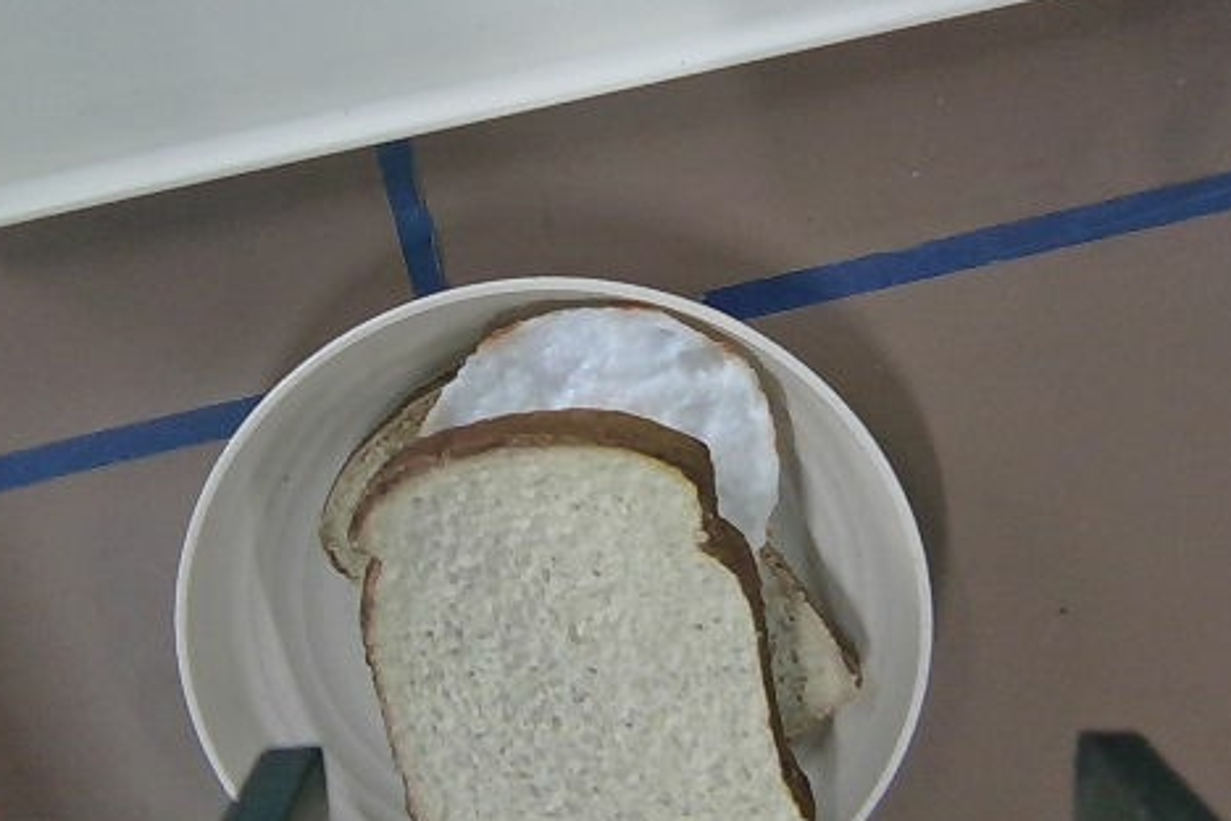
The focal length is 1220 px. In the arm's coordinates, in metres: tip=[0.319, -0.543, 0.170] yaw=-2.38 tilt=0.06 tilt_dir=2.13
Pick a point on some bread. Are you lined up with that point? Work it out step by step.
Bread: pixel (564, 627)
Spot straight below the gripper: (661, 483)
Gap right in the image ≈ -0.024 m
Gap up in the image ≈ -0.042 m
Image right, in the arm's axes = (cos(yaw), sin(yaw)) = (cos(-2.38), sin(-2.38)) = (-0.724, -0.690)
Image up, in the arm's axes = (-sin(yaw), cos(yaw)) = (0.690, -0.724)
Move = gap right · image right + gap up · image up = -0.024 · (-0.724, -0.690) + (-0.042) · (0.690, -0.724) = (-0.012, 0.047) m
Goal = tip + move = (0.319, -0.543) + (-0.012, 0.047) = (0.307, -0.496) m
Distance to move = √((-0.012)² + 0.047²) = 0.049 m
Lined up (within 0.02 m)? 0.049 ≥ 0.02, so no
